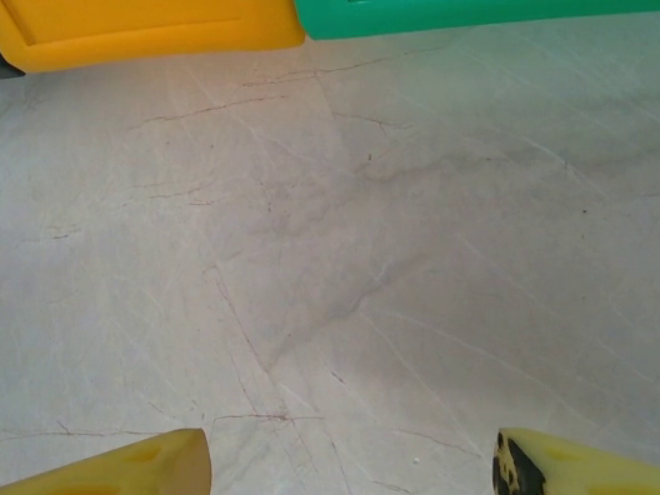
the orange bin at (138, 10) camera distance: 0.16 metres
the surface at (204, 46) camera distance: 0.15 metres
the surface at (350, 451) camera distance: 0.15 metres
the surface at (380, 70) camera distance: 0.16 metres
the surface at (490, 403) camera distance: 0.13 metres
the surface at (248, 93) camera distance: 0.18 metres
